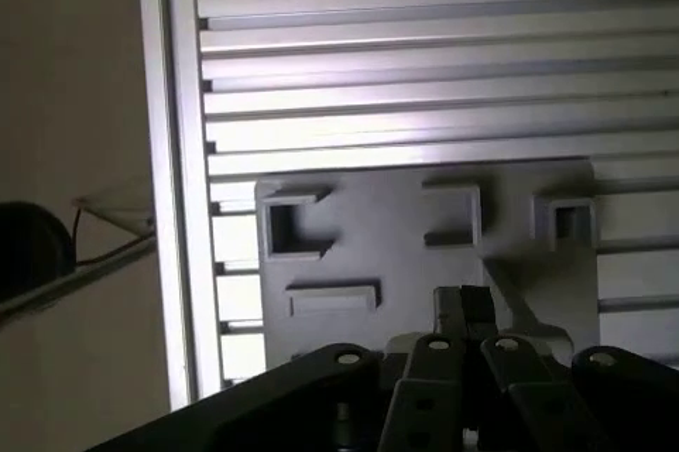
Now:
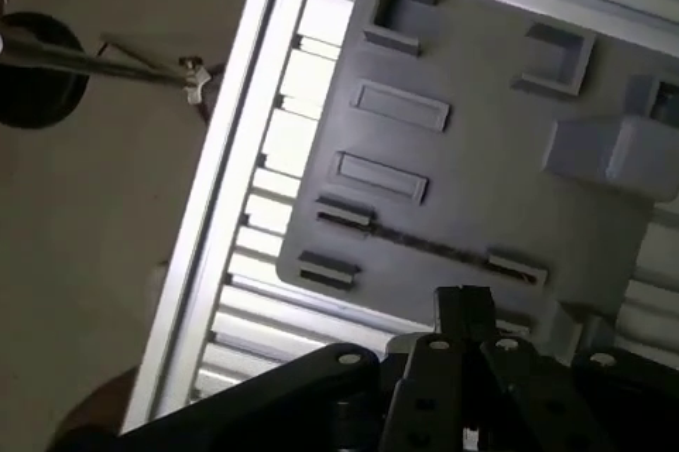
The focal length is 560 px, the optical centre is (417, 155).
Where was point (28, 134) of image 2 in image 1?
[39, 318]
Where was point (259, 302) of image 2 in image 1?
out of view
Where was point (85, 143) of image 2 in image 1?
[93, 307]
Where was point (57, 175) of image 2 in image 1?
[79, 346]
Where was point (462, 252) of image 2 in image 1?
hidden
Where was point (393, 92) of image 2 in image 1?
[319, 292]
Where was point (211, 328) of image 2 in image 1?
out of view
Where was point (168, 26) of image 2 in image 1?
[130, 170]
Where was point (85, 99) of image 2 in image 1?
[78, 267]
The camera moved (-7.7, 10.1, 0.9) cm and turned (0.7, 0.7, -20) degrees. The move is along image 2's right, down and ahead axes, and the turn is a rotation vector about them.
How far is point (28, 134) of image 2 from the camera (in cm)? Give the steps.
In image 1: (39, 318)
Lens distortion: small
Corrected for the turn = (39, 318) rotated by (-0.7, -0.7, 20) degrees = (-6, 185)
Shift in y = 185 - 134 = 51 px
Pixels from centre = 185 - 155 = 30 px
Depth = (focal length · move down - pixels from centre · move ahead) / shift = (560 · 10.1 - 30 · 0.9) / 51 = (5656 - 27) / 51 = 5629 / 51 = 110.4 cm
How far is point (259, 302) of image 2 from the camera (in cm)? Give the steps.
In image 1: out of view, so can't triangulate
Estimated depth ≈ 35.9 cm
